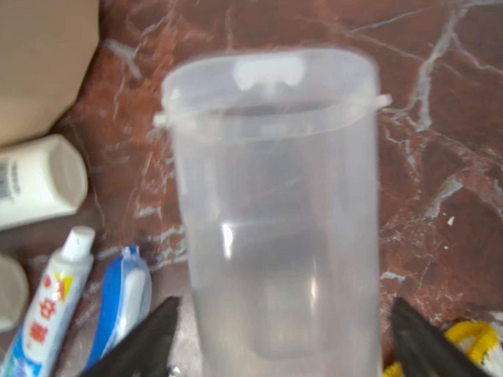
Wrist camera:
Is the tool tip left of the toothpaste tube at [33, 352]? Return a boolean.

False

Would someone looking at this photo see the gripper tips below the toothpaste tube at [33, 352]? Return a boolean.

False

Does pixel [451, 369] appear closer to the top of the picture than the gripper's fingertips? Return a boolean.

False

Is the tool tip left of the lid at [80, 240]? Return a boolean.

False

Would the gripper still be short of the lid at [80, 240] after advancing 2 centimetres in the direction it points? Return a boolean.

True

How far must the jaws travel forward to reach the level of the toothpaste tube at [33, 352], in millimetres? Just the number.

8

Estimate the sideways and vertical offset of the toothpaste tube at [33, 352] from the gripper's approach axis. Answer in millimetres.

141 left; 50 down

